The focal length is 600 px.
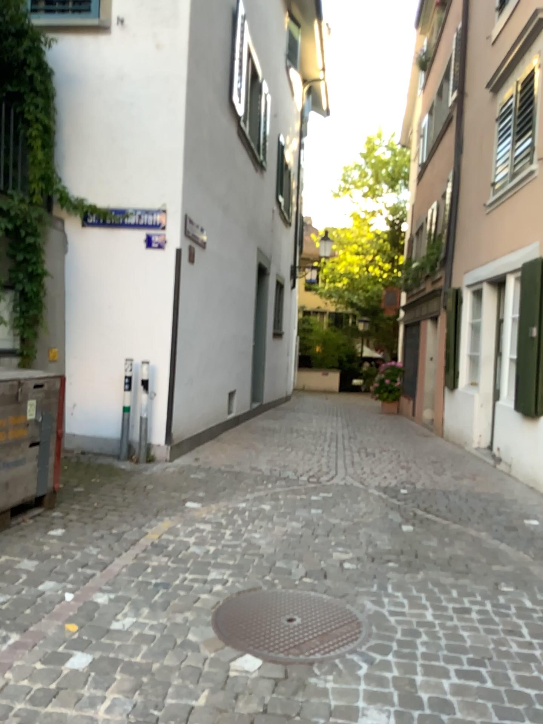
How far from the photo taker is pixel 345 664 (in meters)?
2.36

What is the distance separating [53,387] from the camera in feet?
13.2

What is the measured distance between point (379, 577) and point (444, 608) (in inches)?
17.8

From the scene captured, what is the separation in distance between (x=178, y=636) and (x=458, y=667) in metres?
1.14

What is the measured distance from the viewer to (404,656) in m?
2.44

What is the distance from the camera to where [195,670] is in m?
2.26

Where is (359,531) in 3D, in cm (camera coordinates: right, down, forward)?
(61, 121, 407)

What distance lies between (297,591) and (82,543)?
1.36 m

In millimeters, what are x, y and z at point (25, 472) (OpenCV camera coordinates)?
(-1590, 767, 3871)

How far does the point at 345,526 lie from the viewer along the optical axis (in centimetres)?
418

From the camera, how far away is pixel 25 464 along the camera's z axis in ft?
12.7

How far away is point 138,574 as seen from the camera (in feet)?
10.3

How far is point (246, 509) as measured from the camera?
449cm

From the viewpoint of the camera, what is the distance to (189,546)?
3.61 meters

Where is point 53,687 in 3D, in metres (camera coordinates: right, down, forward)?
(-0.77, 1.18, 2.11)
